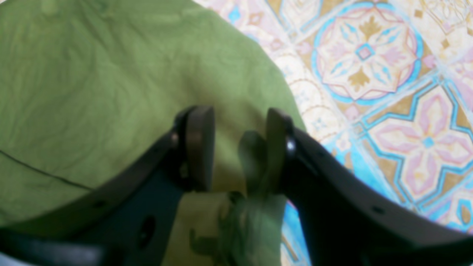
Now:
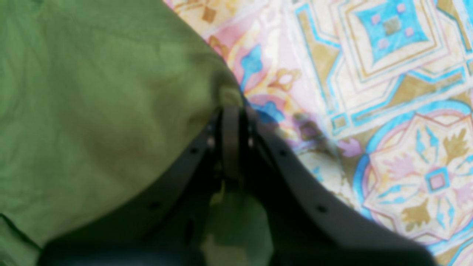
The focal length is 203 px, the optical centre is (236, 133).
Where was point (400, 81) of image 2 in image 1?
[321, 2]
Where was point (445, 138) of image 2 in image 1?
[360, 25]
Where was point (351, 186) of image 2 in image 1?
[311, 71]
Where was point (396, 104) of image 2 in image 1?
[323, 14]
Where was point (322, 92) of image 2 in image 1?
[278, 20]
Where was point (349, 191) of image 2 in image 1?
[311, 75]
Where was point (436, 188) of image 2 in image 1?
[365, 57]
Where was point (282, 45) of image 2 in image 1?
[249, 1]
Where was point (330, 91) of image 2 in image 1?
[283, 18]
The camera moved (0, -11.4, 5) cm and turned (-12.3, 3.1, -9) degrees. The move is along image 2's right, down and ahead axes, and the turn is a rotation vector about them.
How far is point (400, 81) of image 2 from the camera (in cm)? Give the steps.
In image 1: (321, 2)
Lens distortion: small
Corrected for the turn = (321, 2) rotated by (12.3, -3.1, 9) degrees = (348, -48)
Parallax in y = -48 - 81 = -129 px
Pixels from centre = -48 - 133 = -181 px
Depth = (focal length * move down - pixels from centre * move ahead) / parallax = (203 * (-11.4) - (-181) * 5) / (-129) = (-2314.2 - (-905)) / (-129) = -1409.2 / (-129) = 10.9 cm
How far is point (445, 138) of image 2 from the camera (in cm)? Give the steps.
In image 1: (360, 25)
Lens distortion: small
Corrected for the turn = (360, 25) rotated by (12.3, -3.1, 9) degrees = (382, -10)
Parallax in y = -10 - 138 = -148 px
Pixels from centre = -10 - 133 = -143 px
Depth = (focal length * move down - pixels from centre * move ahead) / parallax = (203 * (-11.4) - (-143) * 5) / (-148) = (-2314.2 - (-715)) / (-148) = -1599.2 / (-148) = 10.8 cm
